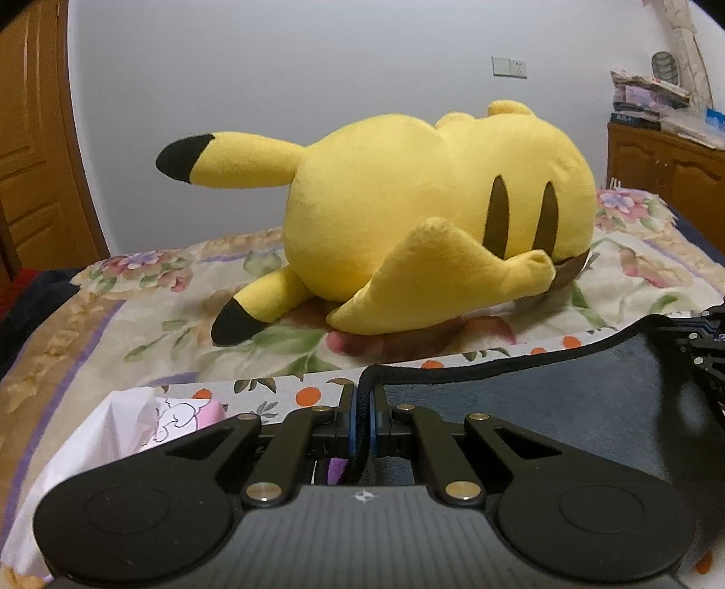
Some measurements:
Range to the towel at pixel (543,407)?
21.1 centimeters.
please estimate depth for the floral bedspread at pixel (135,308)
44.2 centimeters.
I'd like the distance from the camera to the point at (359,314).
30.7 centimeters.
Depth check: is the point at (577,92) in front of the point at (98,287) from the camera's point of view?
Nope.
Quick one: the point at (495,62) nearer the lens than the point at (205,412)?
Nope.
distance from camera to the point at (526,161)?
30.9 centimeters.
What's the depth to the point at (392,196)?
29.4 centimeters.
